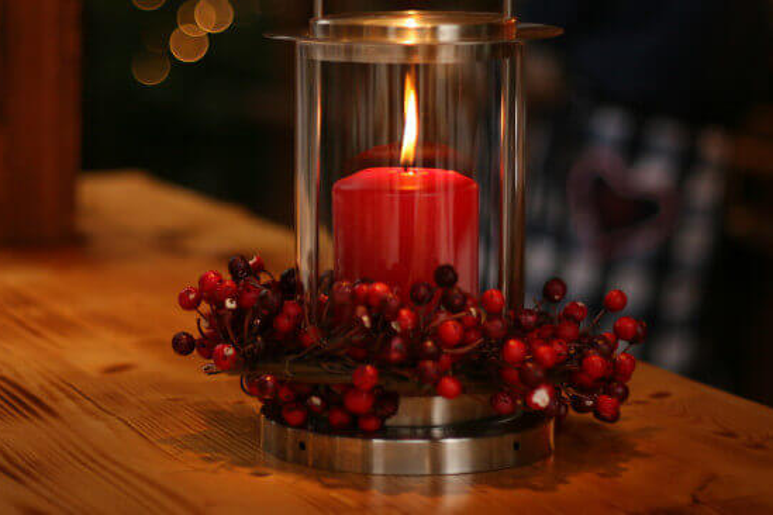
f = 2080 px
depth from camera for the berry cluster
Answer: ~98.9cm
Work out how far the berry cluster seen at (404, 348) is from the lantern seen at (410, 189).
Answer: ~8.3cm
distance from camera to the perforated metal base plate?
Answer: ~101.1cm
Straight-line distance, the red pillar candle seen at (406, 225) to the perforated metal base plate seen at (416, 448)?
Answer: ~10.8cm
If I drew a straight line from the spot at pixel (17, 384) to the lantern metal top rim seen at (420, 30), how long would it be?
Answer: ~32.3cm
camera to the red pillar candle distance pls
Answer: ~102.2cm
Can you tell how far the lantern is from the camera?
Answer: ~102.6cm
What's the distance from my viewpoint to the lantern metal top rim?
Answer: ~101.5cm
